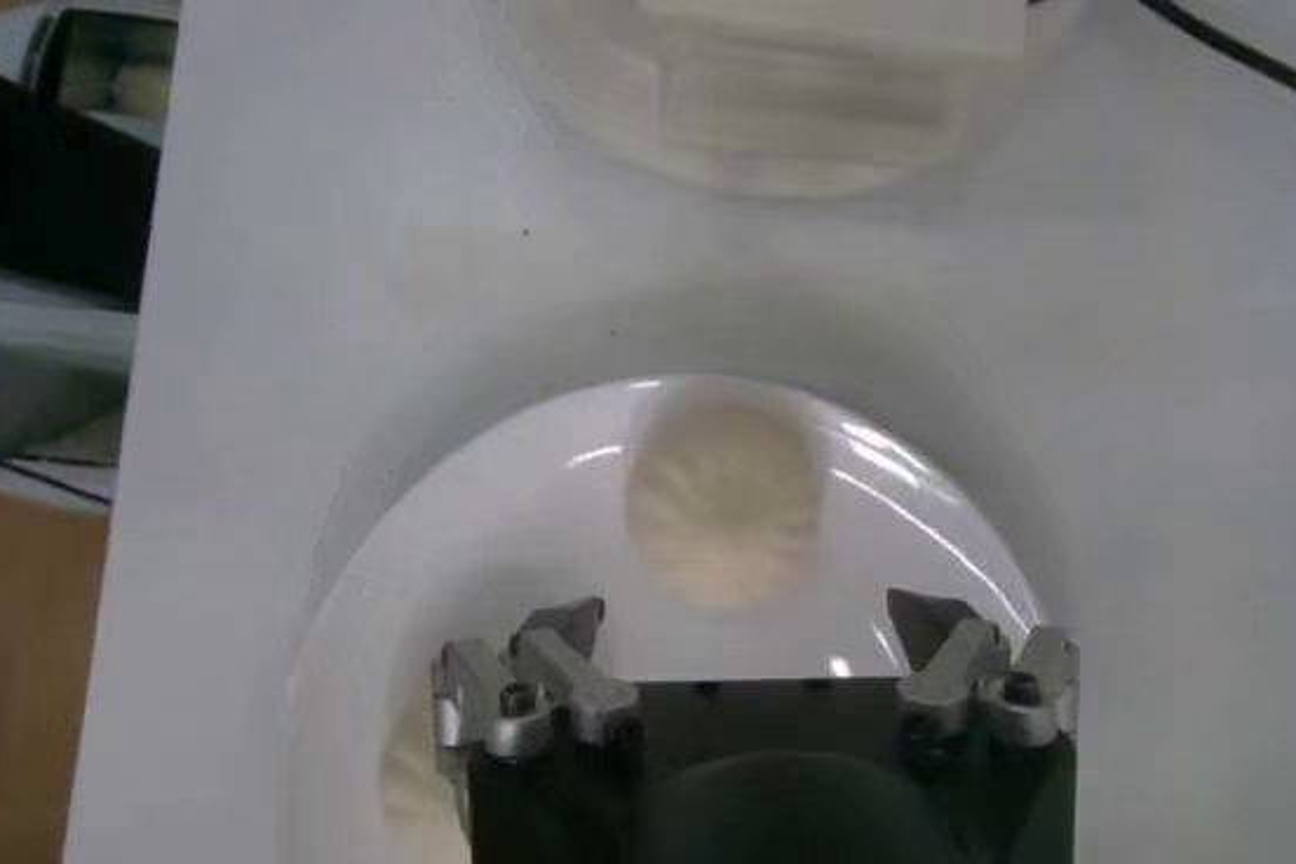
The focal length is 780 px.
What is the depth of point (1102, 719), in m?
0.343
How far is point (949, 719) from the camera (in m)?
0.149
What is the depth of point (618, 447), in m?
0.322
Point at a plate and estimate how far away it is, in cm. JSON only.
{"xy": [501, 541], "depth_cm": 32.0}
